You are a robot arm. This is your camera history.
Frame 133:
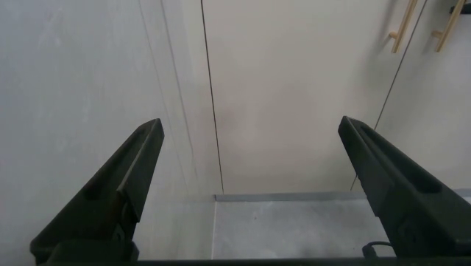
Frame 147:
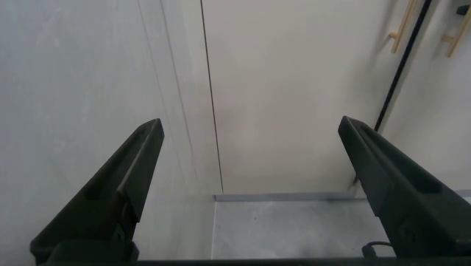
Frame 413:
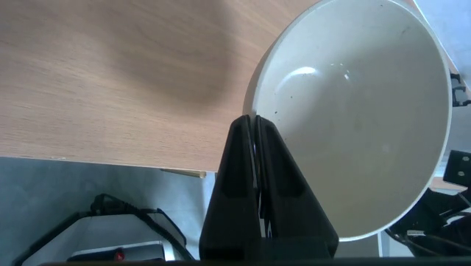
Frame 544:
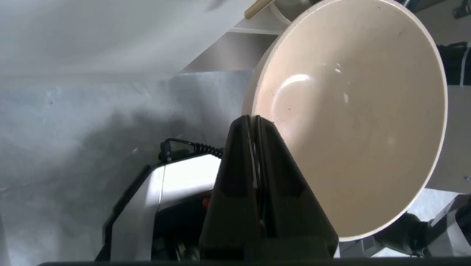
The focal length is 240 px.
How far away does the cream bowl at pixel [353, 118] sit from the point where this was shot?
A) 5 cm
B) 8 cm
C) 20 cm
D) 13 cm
C) 20 cm
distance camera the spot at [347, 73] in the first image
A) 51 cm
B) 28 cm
A) 51 cm
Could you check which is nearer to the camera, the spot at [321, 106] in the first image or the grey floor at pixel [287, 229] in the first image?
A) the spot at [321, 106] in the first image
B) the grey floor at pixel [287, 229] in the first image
A) the spot at [321, 106] in the first image
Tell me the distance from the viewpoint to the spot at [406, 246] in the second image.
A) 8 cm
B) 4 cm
A) 8 cm
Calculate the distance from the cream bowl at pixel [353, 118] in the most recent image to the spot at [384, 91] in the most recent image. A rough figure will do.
3 cm
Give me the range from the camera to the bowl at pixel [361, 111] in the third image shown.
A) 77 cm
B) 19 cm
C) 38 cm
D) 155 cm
B) 19 cm
